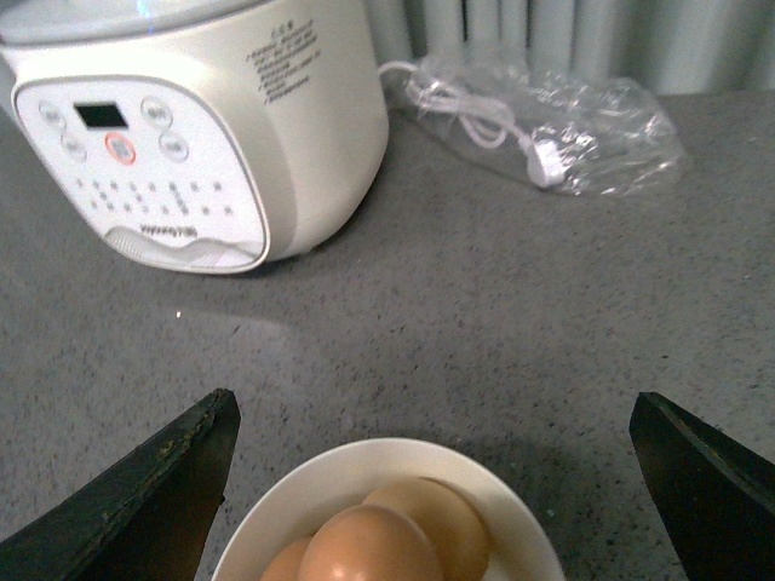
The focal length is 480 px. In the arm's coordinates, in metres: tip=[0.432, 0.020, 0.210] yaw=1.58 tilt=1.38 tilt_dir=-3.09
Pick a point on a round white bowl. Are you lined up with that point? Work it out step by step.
Round white bowl: pixel (332, 483)
Spot straight below the gripper: (463, 566)
Error right in the image ~ -0.048 m
Error up in the image ~ 0.032 m
Image right, in the arm's axes = (cos(yaw), sin(yaw)) = (cos(1.58), sin(1.58)) = (-0.009, 1.000)
Image up, in the arm's axes = (-sin(yaw), cos(yaw)) = (-1.000, -0.009)
Move = error right * image right + error up * image up = -0.048 * (-0.009, 1.000) + 0.032 * (-1.000, -0.009) = (-0.032, -0.048) m
Target = tip + move = (0.432, 0.020) + (-0.032, -0.048) = (0.400, -0.028) m
Length of the move = sqrt((-0.032)**2 + (-0.048)**2) = 0.058 m
Lined up (within 0.02 m)? 0.058 >= 0.02, so no
